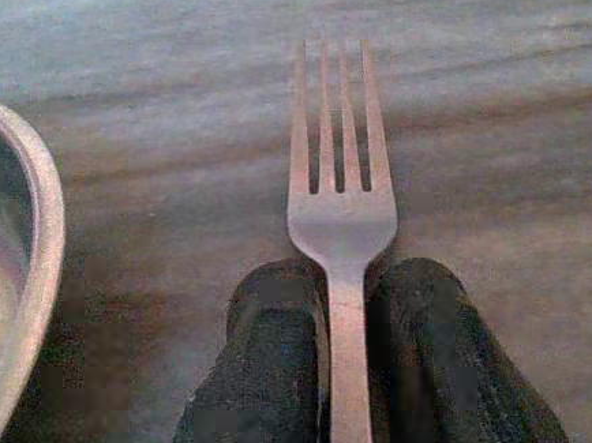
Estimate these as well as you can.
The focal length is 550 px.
The distance between the lens and the steel fork at (341, 224) is 12 cm.
The spot at (195, 53) is at a depth of 17 cm.
The extra depth of the spot at (160, 57) over the spot at (334, 156) is 4 cm.
The spot at (505, 2) appears at a camera distance of 16 cm.
